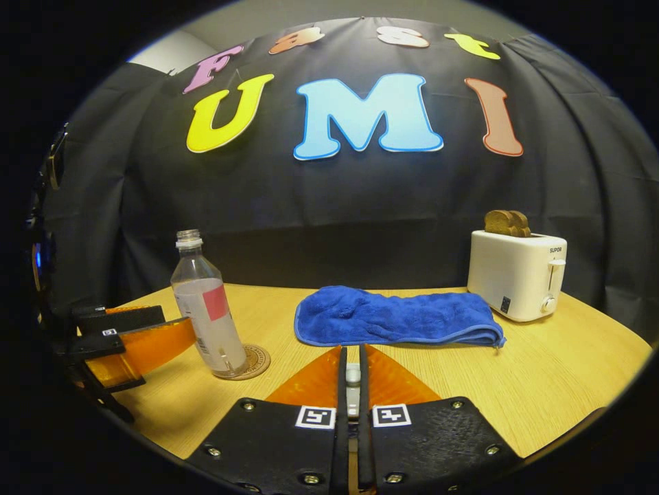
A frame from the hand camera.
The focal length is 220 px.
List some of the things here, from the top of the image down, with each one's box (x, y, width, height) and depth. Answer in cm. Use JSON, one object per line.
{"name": "blue letter M", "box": [294, 74, 149, 86], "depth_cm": 44.4}
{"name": "yellow letter U", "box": [187, 74, 87, 79], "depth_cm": 49.4}
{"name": "clear plastic bottle", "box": [171, 230, 77, 147], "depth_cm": 17.8}
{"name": "white toaster", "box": [467, 230, 100, 92], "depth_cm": 27.5}
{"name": "blue towel", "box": [294, 286, 212, 62], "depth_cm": 34.8}
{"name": "round brown coaster", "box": [224, 344, 46, 37], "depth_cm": 24.0}

